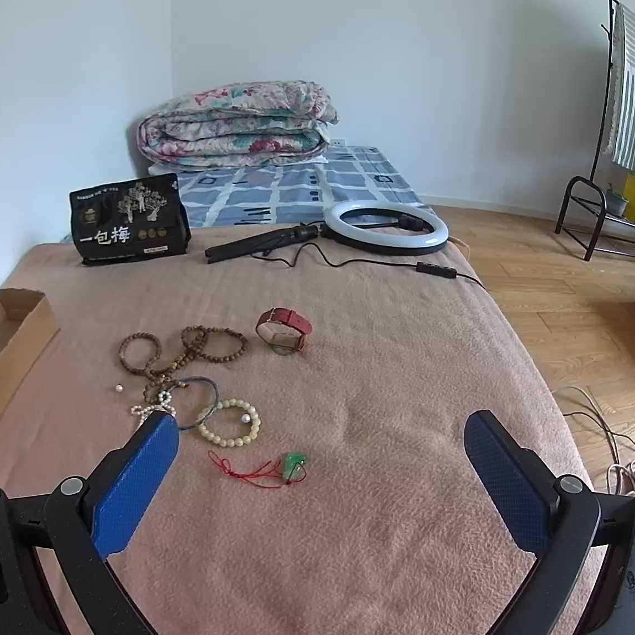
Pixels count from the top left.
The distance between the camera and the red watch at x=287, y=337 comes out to 40.5 cm.
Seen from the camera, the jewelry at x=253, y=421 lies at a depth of 31.2 cm.
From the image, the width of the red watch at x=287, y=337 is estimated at 6.2 cm.
